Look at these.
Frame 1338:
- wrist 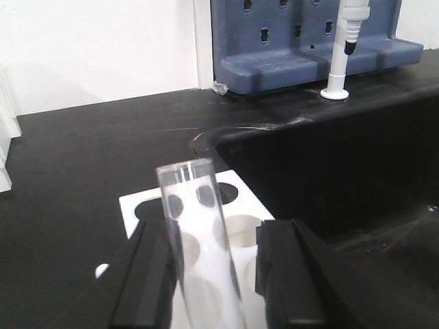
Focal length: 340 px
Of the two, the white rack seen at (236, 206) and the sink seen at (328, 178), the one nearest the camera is the white rack.
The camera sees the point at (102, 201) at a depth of 34.0 centimeters.
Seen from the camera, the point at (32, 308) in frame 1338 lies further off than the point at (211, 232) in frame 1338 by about 12.9 centimeters.
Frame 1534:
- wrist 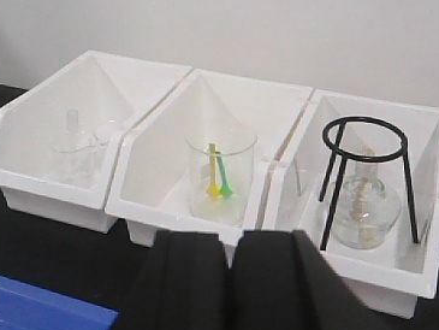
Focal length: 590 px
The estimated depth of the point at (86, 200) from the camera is 60.5 centimeters.
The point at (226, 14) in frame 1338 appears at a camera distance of 56.2 centimeters.
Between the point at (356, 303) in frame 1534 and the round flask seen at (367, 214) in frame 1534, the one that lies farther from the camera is the round flask seen at (367, 214) in frame 1534.
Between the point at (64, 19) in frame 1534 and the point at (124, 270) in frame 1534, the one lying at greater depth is the point at (64, 19) in frame 1534.
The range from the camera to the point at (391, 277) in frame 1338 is 57.8 centimeters.
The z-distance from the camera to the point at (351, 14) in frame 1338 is 33.8 centimeters.
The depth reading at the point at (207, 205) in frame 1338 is 11.1 centimeters.
